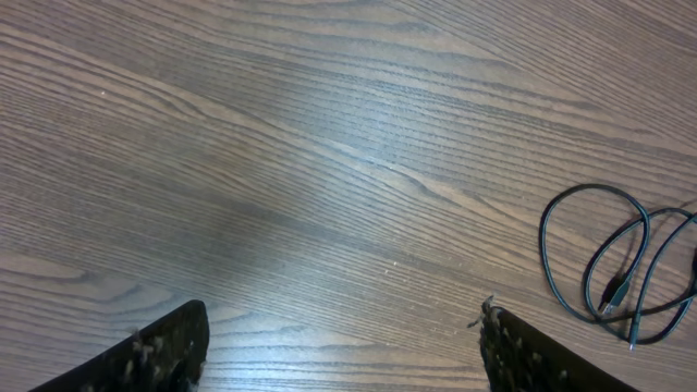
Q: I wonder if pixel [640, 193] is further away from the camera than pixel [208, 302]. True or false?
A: true
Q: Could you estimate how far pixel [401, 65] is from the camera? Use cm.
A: 29.9 cm from the camera.
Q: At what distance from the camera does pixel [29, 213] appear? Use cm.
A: Estimated at 26.6 cm.
